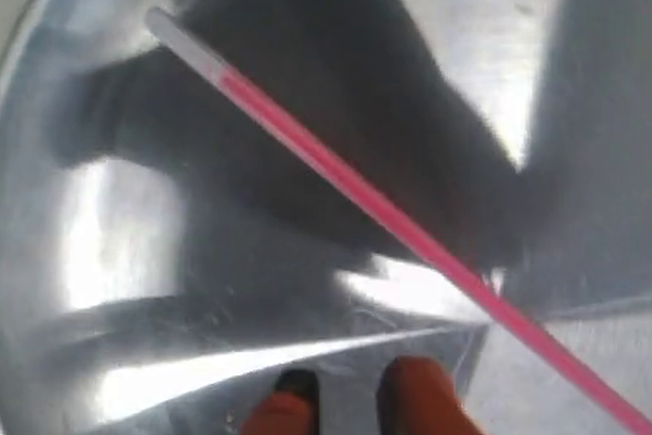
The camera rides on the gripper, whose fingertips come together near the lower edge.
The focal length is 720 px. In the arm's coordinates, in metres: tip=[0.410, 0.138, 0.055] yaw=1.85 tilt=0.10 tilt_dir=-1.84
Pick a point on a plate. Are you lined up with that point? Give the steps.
Plate: pixel (47, 261)
Spot straight below the gripper: (374, 283)
Offset right in the image: about -0.083 m
Offset up in the image: about 0.003 m
Image right, in the arm's axes = (cos(yaw), sin(yaw)) = (cos(1.85), sin(1.85)) = (-0.276, 0.961)
Image up, in the arm's axes = (-sin(yaw), cos(yaw)) = (-0.961, -0.276)
Move = offset right * image right + offset up * image up = -0.083 * (-0.276, 0.961) + 0.003 * (-0.961, -0.276) = (0.020, -0.081) m
New position = tip + move = (0.410, 0.138) + (0.020, -0.081) = (0.430, 0.057) m
Length of the move = sqrt(0.020^2 + (-0.081)^2) = 0.083 m
Lined up (within 0.02 m)? 0.083 >= 0.02, so no
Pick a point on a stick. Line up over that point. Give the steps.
Stick: pixel (424, 239)
Spot straight below the gripper: (374, 283)
Offset right in the image: about 0.012 m
Offset up in the image: about 0.012 m
Image right, in the arm's axes = (cos(yaw), sin(yaw)) = (cos(1.85), sin(1.85)) = (-0.276, 0.961)
Image up, in the arm's axes = (-sin(yaw), cos(yaw)) = (-0.961, -0.276)
Move = offset right * image right + offset up * image up = 0.012 * (-0.276, 0.961) + 0.012 * (-0.961, -0.276) = (-0.015, 0.008) m
New position = tip + move = (0.410, 0.138) + (-0.015, 0.008) = (0.395, 0.146) m
Length of the move = sqrt((-0.015)^2 + 0.008^2) = 0.017 m
Lined up before the move (within 0.02 m)? 0.017 < 0.02, so yes
